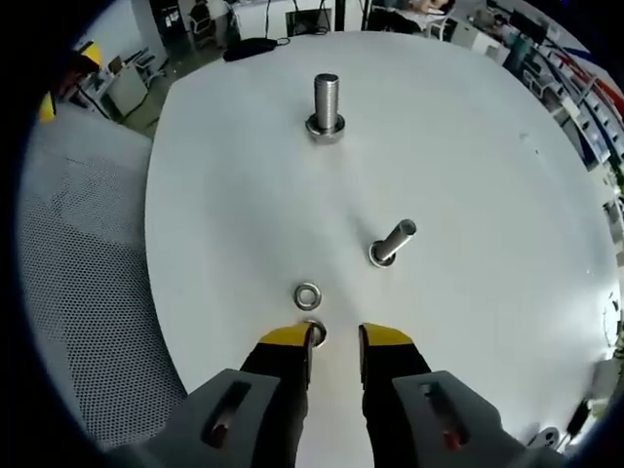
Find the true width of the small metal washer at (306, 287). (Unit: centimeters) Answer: 1.9 centimetres.
